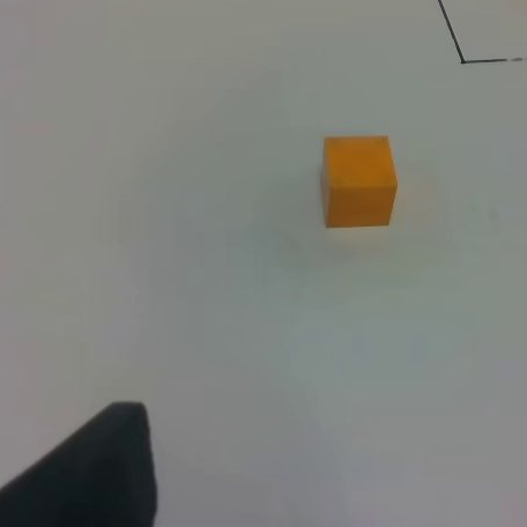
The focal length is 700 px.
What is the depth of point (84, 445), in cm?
10.1
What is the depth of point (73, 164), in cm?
42.7
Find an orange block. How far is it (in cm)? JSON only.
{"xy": [358, 173], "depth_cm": 39.4}
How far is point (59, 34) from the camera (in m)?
0.492
